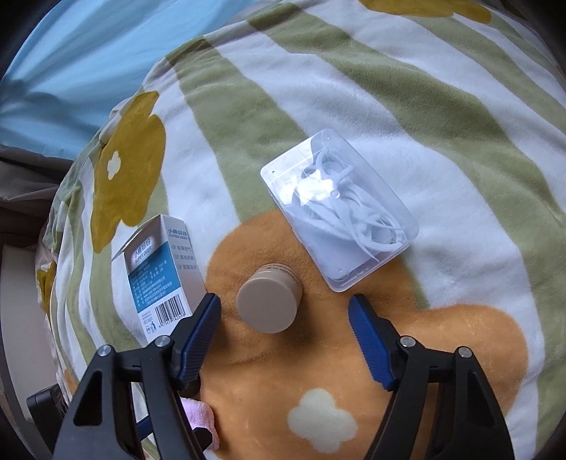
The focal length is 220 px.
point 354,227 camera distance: 109 millimeters
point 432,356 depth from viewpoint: 61 millimeters
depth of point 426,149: 112 millimeters
